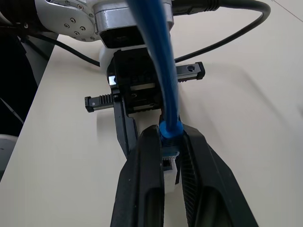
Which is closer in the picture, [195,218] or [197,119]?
[195,218]

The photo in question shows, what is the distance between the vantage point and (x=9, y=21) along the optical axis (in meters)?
0.20

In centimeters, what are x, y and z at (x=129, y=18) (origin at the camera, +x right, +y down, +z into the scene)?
(-1.1, -5.2, 10.1)

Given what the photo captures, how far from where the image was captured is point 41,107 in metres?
0.21

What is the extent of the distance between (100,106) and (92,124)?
4.5cm

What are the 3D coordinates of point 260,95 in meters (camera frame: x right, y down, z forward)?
(0.128, -0.020, 0.213)

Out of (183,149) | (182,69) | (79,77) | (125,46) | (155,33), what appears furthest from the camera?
(79,77)

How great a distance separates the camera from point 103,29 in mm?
102

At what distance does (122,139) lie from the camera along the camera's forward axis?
126mm

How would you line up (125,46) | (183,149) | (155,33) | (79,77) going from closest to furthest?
(155,33) < (183,149) < (125,46) < (79,77)

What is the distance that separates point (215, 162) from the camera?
2.63 inches

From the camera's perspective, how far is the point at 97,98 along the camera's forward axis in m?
0.16

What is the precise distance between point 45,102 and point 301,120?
0.28 meters

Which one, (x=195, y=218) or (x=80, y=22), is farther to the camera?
(x=80, y=22)

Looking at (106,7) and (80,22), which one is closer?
(106,7)

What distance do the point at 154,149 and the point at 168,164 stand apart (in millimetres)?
37

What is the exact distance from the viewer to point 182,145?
3.20 inches

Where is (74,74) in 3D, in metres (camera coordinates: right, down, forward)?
(-0.096, -0.050, 0.240)

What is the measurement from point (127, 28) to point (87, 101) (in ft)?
0.26

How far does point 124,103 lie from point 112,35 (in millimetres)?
49

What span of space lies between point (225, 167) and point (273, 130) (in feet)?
0.51

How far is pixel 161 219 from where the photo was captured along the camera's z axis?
0.06m

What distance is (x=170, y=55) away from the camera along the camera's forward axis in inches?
2.44
